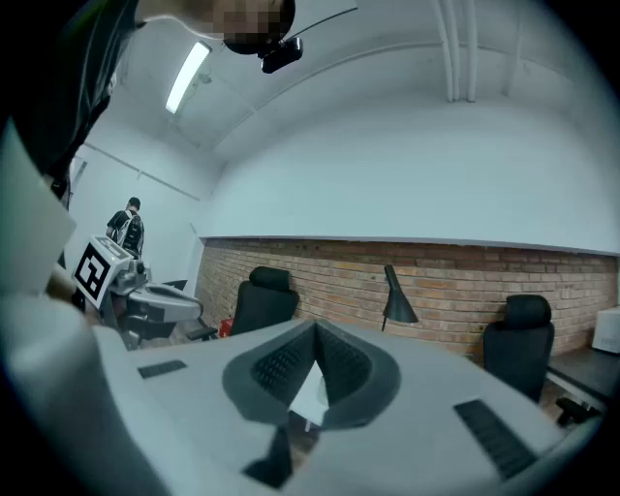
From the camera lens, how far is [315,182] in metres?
1.185

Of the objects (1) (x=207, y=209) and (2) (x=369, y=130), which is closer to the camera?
(2) (x=369, y=130)

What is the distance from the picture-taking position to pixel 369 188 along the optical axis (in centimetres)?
91.4

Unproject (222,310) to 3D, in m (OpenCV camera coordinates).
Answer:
(-1.194, 0.840, 1.619)

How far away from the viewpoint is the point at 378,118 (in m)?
1.040

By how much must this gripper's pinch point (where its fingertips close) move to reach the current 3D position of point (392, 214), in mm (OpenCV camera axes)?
(470, -238, 685)

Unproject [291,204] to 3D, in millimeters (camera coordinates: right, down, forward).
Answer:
(-206, -364, 1256)

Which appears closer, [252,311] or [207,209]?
[252,311]

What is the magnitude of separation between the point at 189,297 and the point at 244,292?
1116mm

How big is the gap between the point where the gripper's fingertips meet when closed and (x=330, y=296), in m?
0.940

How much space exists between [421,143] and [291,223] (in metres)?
1.188

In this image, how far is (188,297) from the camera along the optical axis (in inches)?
6.11

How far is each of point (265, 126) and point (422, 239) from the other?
2.694m

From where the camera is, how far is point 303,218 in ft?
3.712

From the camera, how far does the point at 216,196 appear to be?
99.01 inches

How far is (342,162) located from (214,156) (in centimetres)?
323.8

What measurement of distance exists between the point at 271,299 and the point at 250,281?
26.4 centimetres

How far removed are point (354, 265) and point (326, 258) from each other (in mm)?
218

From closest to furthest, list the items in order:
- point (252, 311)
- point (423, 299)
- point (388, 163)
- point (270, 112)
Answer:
point (423, 299) → point (388, 163) → point (252, 311) → point (270, 112)

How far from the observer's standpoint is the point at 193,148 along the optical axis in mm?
2168

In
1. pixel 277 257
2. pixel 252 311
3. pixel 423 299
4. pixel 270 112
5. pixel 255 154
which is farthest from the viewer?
pixel 255 154

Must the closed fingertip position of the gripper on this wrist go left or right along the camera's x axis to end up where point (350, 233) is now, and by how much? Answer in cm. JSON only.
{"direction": "right", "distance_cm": 23.2}

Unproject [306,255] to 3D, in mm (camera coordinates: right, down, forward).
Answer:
(-63, 78, 1191)

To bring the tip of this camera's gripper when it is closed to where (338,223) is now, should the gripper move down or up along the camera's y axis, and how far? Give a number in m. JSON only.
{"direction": "up", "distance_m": 0.204}

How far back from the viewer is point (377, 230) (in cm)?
81.6

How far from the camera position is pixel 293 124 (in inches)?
70.94

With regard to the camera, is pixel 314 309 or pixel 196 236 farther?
pixel 196 236
